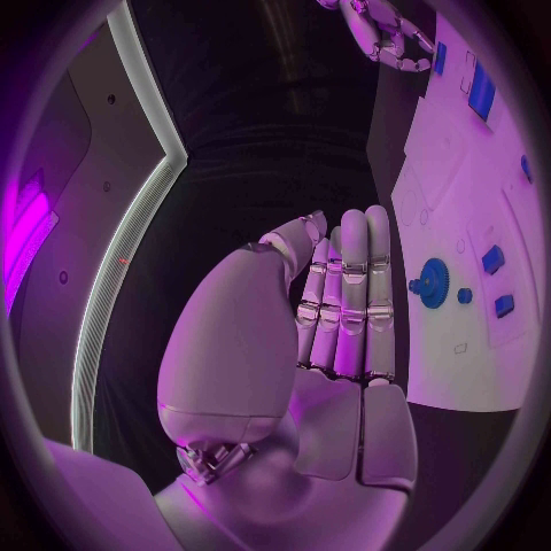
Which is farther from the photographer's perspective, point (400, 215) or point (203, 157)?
point (203, 157)

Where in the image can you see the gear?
(432,281)

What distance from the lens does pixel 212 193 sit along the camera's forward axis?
40.88 inches

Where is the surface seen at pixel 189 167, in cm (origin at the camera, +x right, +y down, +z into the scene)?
(-88.6, -88.5, 128.2)

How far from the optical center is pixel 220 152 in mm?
1221

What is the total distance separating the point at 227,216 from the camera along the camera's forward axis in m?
0.926

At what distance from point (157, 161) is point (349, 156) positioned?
66.17 inches

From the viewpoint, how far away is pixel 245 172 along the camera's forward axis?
104.6cm

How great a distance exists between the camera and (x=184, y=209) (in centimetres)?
105.2

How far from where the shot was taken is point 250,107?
3.123 ft

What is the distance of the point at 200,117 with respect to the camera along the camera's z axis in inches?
42.29

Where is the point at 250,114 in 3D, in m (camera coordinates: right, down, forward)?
(-0.216, -1.052, 0.991)

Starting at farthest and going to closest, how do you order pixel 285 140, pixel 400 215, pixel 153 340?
pixel 285 140 > pixel 153 340 > pixel 400 215

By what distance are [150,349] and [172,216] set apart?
82.5cm

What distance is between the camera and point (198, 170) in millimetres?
1212

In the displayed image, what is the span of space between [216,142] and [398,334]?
1696 mm

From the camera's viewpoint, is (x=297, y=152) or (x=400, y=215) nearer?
(x=400, y=215)

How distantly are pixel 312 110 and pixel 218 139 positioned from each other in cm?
87.6
